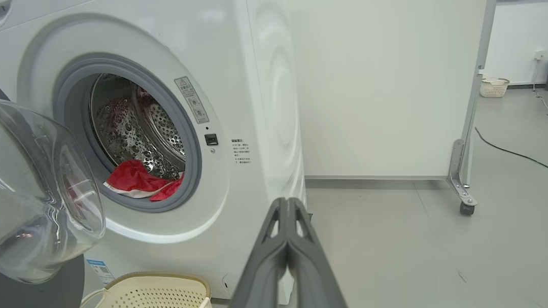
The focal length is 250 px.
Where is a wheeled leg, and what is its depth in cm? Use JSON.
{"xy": [467, 207], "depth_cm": 79.8}
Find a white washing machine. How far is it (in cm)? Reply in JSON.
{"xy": [72, 55], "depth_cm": 40.0}
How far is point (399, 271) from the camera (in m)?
0.665
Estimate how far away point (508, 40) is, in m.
1.950
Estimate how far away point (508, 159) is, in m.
1.094
